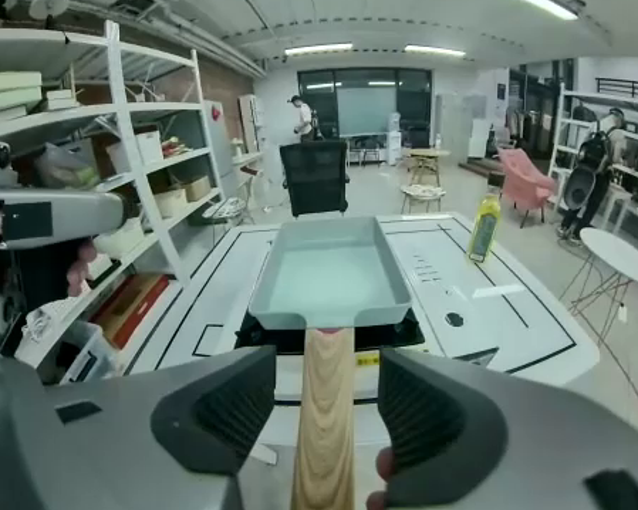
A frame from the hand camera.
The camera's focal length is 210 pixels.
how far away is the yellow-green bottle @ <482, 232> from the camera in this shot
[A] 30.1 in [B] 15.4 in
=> [B] 15.4 in
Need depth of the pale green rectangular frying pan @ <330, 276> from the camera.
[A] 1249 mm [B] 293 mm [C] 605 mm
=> [B] 293 mm
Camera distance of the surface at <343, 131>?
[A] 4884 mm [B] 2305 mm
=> [A] 4884 mm
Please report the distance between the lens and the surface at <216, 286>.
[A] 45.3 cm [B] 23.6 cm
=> [A] 45.3 cm
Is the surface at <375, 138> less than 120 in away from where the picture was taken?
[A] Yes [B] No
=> [B] No
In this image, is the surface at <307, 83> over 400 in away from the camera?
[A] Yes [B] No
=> [B] No
